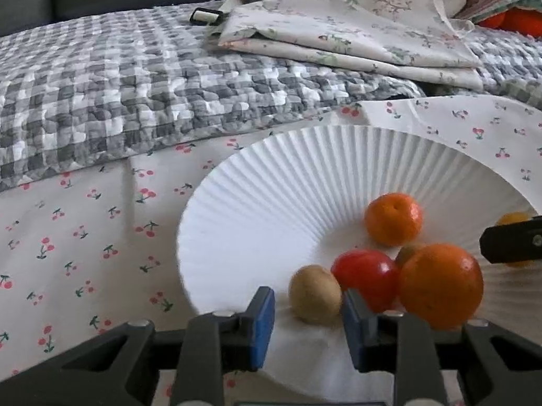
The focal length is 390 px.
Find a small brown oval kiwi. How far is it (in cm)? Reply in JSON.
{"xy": [314, 293], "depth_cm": 16.1}
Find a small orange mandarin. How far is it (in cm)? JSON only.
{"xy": [393, 218], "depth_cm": 22.9}
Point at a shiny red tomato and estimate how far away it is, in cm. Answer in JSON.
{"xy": [367, 277], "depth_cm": 18.7}
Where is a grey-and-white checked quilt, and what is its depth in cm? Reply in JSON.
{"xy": [105, 89], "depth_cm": 31.6}
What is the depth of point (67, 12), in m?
0.62
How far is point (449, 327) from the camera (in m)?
0.17
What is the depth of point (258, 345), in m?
0.10
